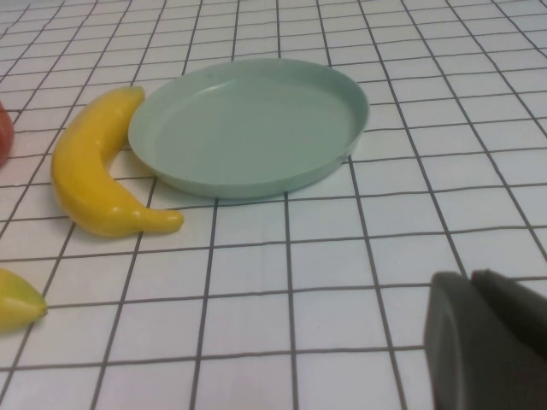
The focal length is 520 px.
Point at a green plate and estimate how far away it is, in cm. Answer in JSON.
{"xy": [249, 128], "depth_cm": 43.0}
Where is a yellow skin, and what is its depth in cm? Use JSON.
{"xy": [94, 200], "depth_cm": 33.3}
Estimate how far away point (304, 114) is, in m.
0.438
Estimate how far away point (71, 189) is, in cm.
34.0
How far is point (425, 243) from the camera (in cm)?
31.6
